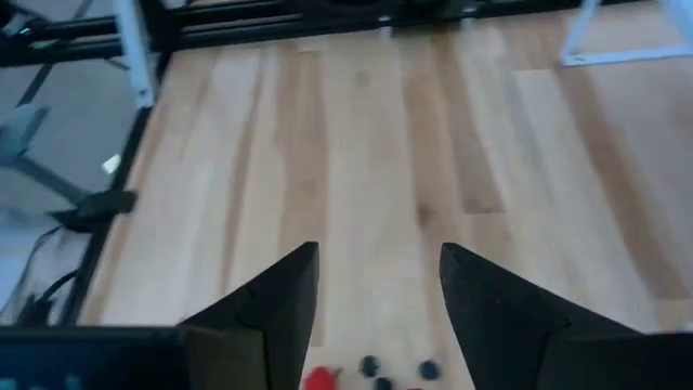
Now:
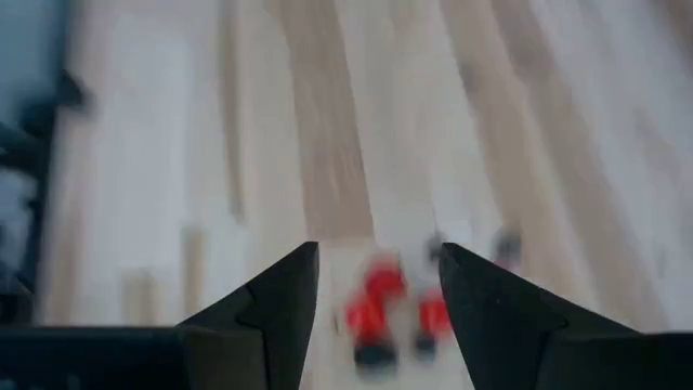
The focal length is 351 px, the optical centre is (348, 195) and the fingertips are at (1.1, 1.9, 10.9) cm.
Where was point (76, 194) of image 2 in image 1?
[108, 275]
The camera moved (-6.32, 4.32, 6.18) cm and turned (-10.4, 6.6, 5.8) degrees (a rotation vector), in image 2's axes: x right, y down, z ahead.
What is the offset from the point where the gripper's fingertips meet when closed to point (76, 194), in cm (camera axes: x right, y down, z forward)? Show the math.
Match in image 1: (108, 275)
Lens distortion: small
With the camera's turn undone = (108, 275) rotated by (10.4, -6.6, -5.8) degrees = (60, 241)
Parallax in y = 241 - 194 = 47 px
Pixels from centre = 241 - 195 = 46 px
Depth = (focal length · move down - pixels from centre · move ahead) / parallax = (351 · 4.32 - 46 · 6.18) / 47 = (1516.32 - 284.28) / 47 = 1232.04 / 47 = 26.2 cm
Right of the camera ≈ -20.5 cm
Down from the camera ≈ -0.1 cm
Offset = (right, down, depth) - fingertips = (-20.5, -0.1, 26.2) - (1.1, 1.9, 10.9) = (-21.6, -2.0, 15.3) cm
Would the fingertips close on that exact spot? no
